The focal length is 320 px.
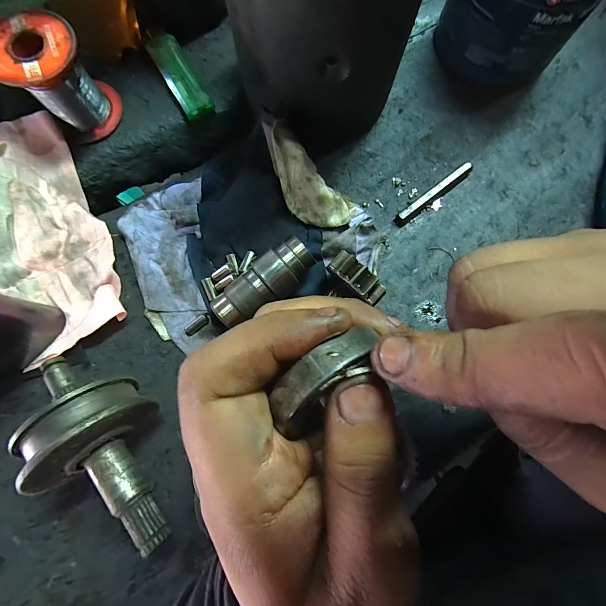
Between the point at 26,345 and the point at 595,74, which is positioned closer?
the point at 26,345

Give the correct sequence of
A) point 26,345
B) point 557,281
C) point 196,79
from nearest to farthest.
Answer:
point 557,281, point 26,345, point 196,79

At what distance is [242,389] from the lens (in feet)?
0.260

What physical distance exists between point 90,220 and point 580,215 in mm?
352

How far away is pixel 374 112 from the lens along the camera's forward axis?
0.236m

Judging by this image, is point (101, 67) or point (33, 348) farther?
point (101, 67)

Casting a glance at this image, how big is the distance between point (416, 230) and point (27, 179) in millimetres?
275

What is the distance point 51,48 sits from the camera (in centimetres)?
18.9

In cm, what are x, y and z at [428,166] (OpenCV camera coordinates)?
(9.8, -10.7, 24.2)

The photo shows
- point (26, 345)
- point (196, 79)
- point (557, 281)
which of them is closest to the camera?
point (557, 281)

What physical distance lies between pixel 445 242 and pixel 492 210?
4.4 centimetres

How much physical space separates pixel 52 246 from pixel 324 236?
0.601ft

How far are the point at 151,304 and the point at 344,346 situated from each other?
175 mm

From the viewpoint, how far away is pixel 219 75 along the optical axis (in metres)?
0.247

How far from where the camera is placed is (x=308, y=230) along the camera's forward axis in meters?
0.224

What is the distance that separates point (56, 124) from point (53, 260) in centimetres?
9.6

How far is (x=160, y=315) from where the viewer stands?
0.721 feet

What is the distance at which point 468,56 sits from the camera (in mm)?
227

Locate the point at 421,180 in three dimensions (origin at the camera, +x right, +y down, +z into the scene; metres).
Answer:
(0.092, -0.095, 0.241)

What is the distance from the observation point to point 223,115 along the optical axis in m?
0.246

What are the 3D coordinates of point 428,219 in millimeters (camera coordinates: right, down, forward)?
(95, -63, 235)

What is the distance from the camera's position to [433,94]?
0.805 feet

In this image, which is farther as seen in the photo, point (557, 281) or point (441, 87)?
point (441, 87)
